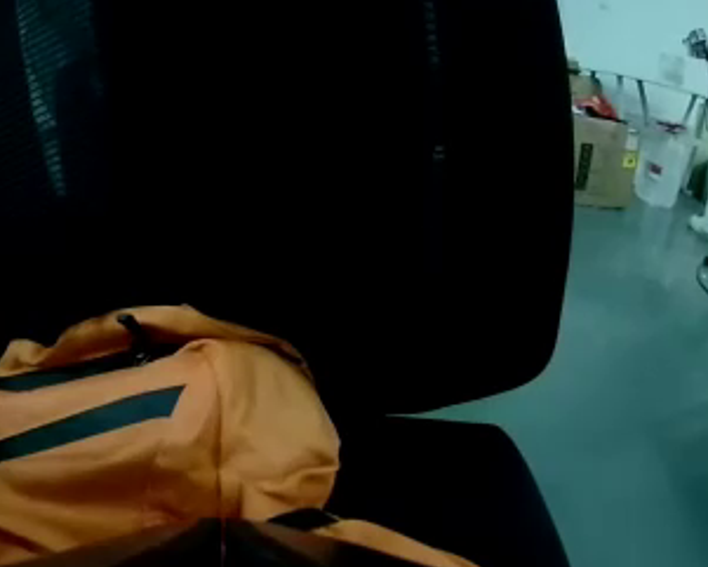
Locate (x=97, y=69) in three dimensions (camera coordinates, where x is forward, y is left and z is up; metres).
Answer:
(0.125, 0.106, 0.105)

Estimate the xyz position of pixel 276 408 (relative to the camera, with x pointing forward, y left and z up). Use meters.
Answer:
(0.156, 0.034, -0.058)

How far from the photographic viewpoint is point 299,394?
168mm

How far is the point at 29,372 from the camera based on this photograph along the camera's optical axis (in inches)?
5.93

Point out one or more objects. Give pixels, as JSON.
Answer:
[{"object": "black mesh-backed office chair", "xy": [241, 55]}]

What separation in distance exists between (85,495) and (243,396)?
0.289ft

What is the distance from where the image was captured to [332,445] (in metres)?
0.16

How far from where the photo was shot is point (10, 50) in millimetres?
110

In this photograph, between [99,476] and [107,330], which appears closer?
[99,476]

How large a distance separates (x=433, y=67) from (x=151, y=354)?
18.8cm

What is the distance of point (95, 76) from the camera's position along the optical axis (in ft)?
0.41

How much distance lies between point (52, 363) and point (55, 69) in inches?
6.58

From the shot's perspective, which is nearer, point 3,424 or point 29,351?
point 3,424

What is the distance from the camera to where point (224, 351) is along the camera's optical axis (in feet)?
0.52

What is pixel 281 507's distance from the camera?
12.9cm

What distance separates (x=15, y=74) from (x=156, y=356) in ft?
0.56

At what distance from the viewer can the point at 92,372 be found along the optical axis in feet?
0.49
